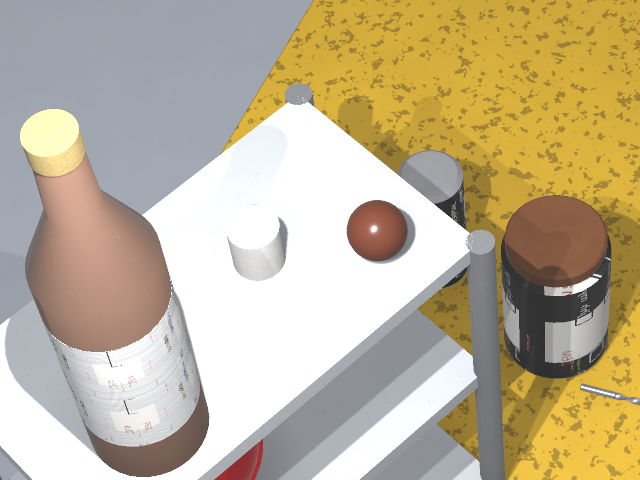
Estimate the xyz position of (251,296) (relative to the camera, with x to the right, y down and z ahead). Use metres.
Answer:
(-0.045, 0.037, 1.289)

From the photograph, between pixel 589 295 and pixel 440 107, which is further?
pixel 440 107

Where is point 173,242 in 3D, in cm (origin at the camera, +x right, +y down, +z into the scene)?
(-9.8, 0.2, 131.9)

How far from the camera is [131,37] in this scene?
3.000 metres

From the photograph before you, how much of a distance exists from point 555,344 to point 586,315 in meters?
0.041

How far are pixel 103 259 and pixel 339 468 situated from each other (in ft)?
1.303

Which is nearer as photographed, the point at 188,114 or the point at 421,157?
the point at 421,157

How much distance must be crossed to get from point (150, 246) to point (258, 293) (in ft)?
0.719

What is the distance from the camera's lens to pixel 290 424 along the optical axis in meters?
1.420

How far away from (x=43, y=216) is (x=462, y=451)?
61.5 centimetres

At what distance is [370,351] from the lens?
1.447 m

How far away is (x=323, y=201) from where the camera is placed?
1.326m

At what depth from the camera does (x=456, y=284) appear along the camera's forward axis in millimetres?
1685

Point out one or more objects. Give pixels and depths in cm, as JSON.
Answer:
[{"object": "cylinder", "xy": [256, 242], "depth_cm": 126.6}, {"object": "jar", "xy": [556, 286], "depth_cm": 150.9}]

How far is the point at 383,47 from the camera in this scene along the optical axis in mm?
1839

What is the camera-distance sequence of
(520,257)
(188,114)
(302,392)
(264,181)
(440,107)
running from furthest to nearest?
(188,114) → (440,107) → (520,257) → (264,181) → (302,392)

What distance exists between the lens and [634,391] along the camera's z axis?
161.0 cm

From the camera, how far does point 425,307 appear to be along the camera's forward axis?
1.675m
